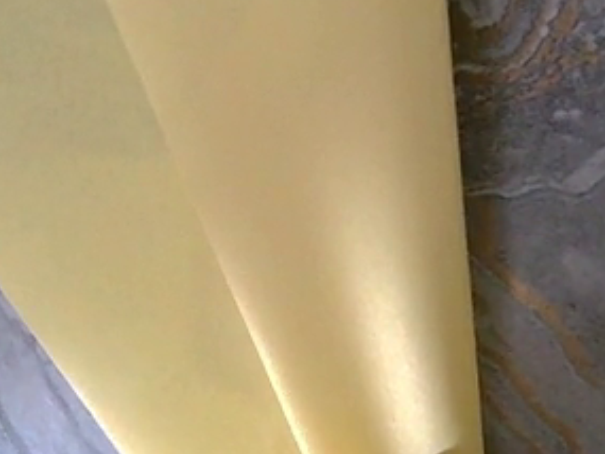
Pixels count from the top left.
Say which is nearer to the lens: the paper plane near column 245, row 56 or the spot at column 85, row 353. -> paper plane near column 245, row 56
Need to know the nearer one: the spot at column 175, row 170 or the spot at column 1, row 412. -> spot at column 175, row 170
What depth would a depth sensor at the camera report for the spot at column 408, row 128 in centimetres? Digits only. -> 8.6
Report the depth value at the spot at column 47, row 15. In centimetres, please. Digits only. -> 11.9
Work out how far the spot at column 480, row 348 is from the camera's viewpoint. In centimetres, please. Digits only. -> 8.7
